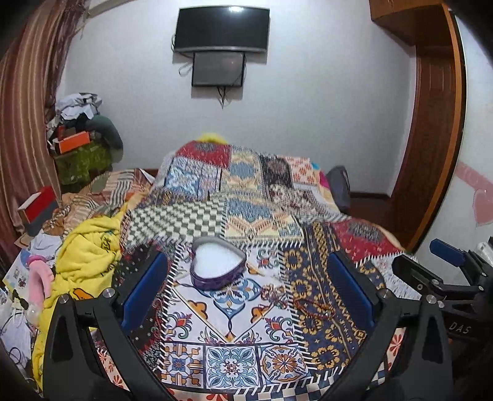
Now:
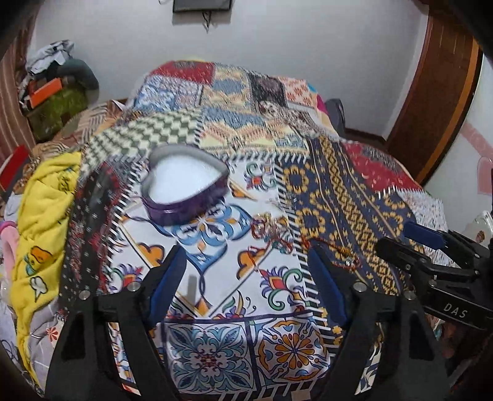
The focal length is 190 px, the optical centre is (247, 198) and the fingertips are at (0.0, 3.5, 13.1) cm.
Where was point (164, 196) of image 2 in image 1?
[204, 272]
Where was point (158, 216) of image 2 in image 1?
[200, 284]
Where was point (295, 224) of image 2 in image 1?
[289, 290]
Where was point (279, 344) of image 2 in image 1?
[275, 358]
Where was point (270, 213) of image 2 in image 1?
[273, 284]
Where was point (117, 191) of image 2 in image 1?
[168, 265]
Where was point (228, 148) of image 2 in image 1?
[245, 238]
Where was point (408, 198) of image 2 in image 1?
[381, 263]
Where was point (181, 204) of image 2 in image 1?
[216, 279]
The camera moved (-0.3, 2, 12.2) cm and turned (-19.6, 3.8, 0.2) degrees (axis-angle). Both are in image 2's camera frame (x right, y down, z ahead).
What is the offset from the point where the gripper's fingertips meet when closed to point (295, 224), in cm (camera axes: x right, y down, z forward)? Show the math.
Same point in image 1: (289, 290)
Lens distortion: too large to triangulate
Estimated depth ≈ 21.2 cm
Right of the camera = (x − centre x) × depth ÷ focal length = (295 − 247) × 21.2 ÷ 190 = 5.4 cm
Down from the camera = (y − centre y) × depth ÷ focal length = (224 − 198) × 21.2 ÷ 190 = 2.9 cm
From the fingertips = (right, down, depth) − fingertips = (5.4, 2.9, 21.2) − (0.0, 3.5, 13.1) = (5.4, -0.6, 8.1) cm
If I closed now, would that point be between the fingertips? no
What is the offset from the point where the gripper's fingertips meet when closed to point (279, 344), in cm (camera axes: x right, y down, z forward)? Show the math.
Same point in image 1: (275, 358)
Lens distortion: too large to triangulate
Estimated depth ≈ 11.5 cm
Right of the camera ≈ 2.6 cm
Down from the camera ≈ 11.4 cm
From the fingertips = (right, down, depth) − fingertips = (2.6, 11.4, 11.5) − (0.0, 3.5, 13.1) = (2.6, 7.9, -1.6) cm
If I closed now, would that point be between the fingertips? no
